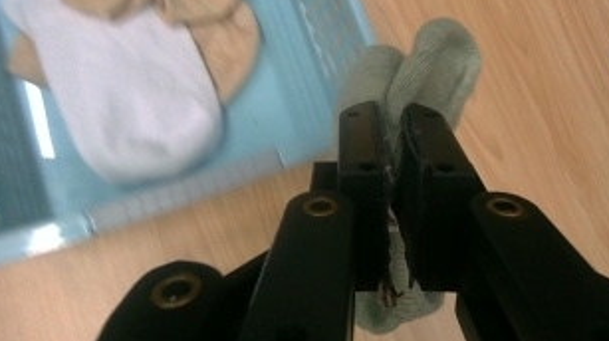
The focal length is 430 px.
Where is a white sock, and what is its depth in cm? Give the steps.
Pixel: (129, 82)
Edge pixels: (54, 95), (182, 28)
Size in pixels = sqrt((182 - 54)**2 + (95 - 28)**2) = 144 px
Actual size ~ 7.8 cm
Distance = focal length * actual size / size in pixels = 430 * 7.8 / 144 = 23.3 cm
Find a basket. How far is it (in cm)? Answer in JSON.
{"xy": [18, 201], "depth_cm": 23.0}
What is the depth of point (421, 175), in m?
0.080
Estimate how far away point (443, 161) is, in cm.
8.1
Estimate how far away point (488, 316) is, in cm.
7.1
